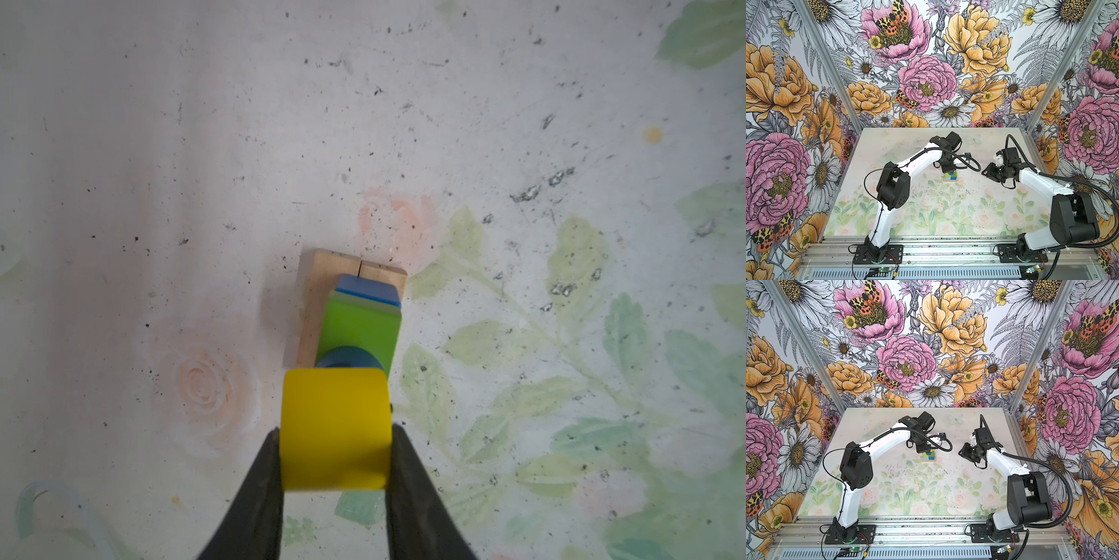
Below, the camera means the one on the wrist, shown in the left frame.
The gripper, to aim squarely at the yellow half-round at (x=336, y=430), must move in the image up.
